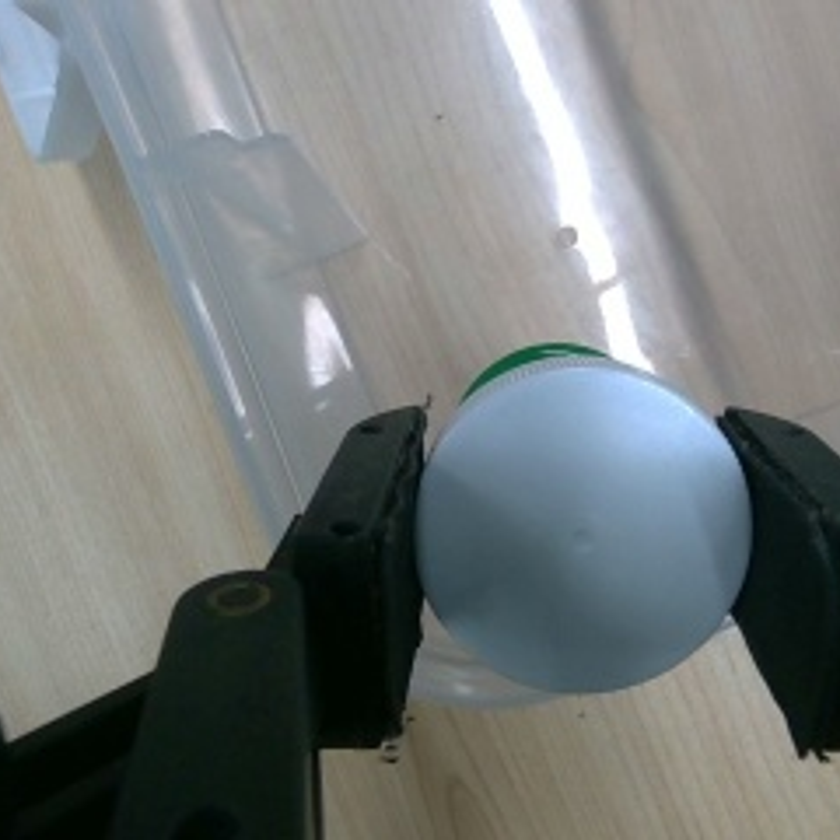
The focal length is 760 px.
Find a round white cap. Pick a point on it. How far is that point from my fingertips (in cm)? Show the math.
Where the fingertips would meet: at (566, 463), depth ≈ 11.2 cm
Round white cap: at (582, 526), depth ≈ 8.6 cm
Forward = object depth - fingertip depth = 8.6 - 11.2 = -2.6 cm
Right of the fingertips ≈ 0.0 cm
Down from the fingertips ≈ 0.6 cm
Total distance = √(forward² + right² + down²) = √((-2.6)² + 0.0² + 0.6²) = 2.7 cm
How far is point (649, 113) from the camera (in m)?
0.214
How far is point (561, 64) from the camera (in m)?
0.212
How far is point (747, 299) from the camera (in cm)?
21.8
